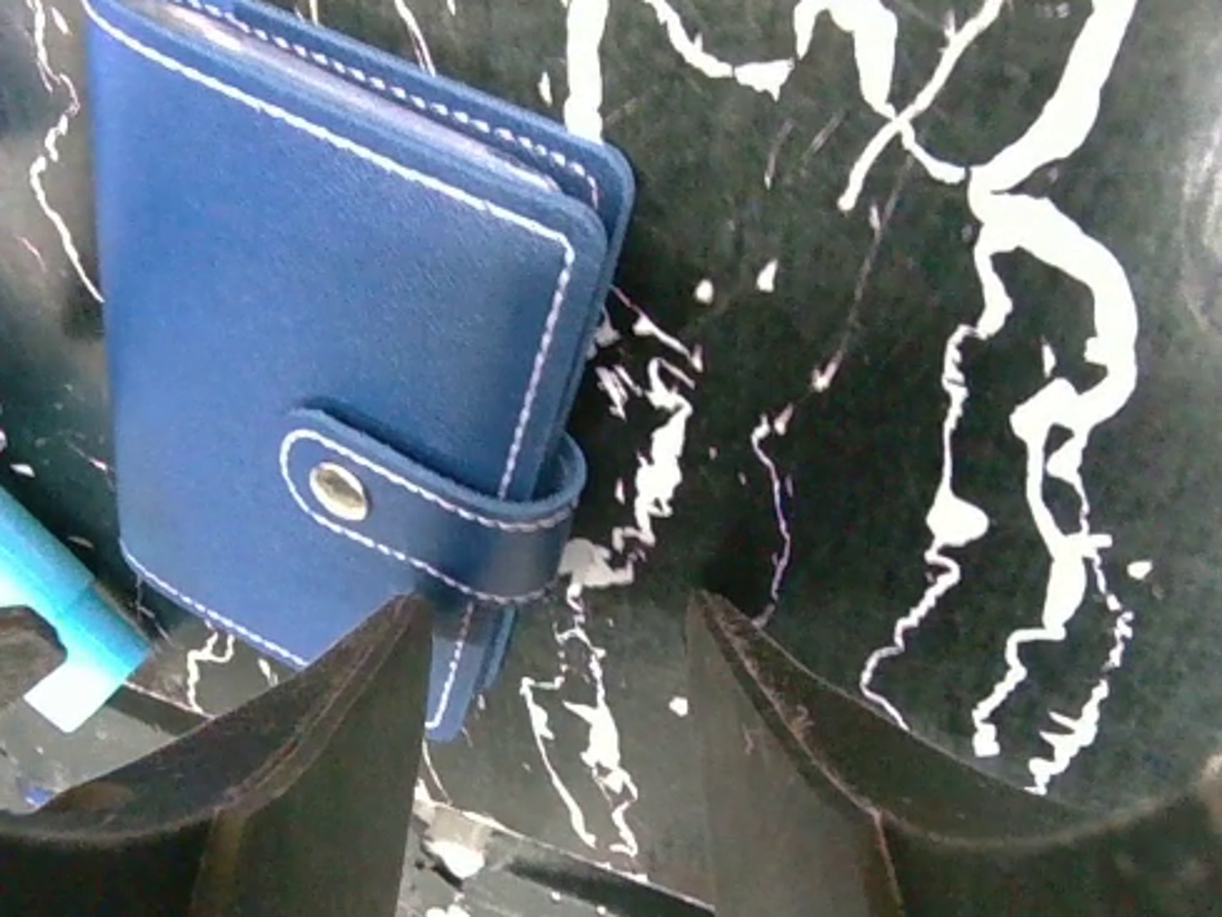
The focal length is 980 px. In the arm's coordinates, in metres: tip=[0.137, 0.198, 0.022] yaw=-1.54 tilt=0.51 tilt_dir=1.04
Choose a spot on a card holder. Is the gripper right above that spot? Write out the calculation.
Card holder: pixel (356, 253)
Where the gripper would land: (586, 575)
Offset right in the image ≈ -0.023 m
Offset up in the image ≈ 0.057 m
Image right, in the arm's axes = (cos(yaw), sin(yaw)) = (cos(-1.54), sin(-1.54)) = (0.031, -1.000)
Image up, in the arm's axes = (-sin(yaw), cos(yaw)) = (1.000, 0.031)
Move = offset right × image right + offset up × image up = -0.023 × (0.031, -1.000) + 0.057 × (1.000, 0.031) = (0.056, 0.025) m
Target = tip + move = (0.137, 0.198) + (0.056, 0.025) = (0.193, 0.223) m
Distance to move = √(0.056² + 0.025²) = 0.061 m
Lined up (within 0.02 m)? 0.061 ≥ 0.02, so no
